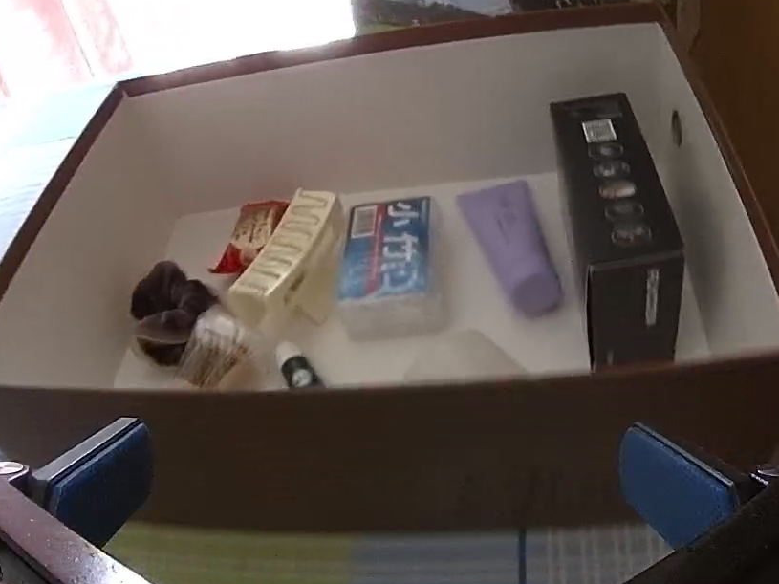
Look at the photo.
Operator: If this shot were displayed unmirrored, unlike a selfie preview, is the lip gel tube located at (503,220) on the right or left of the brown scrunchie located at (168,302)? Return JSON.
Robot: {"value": "right"}
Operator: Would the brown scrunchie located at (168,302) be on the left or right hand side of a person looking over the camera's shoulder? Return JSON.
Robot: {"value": "left"}
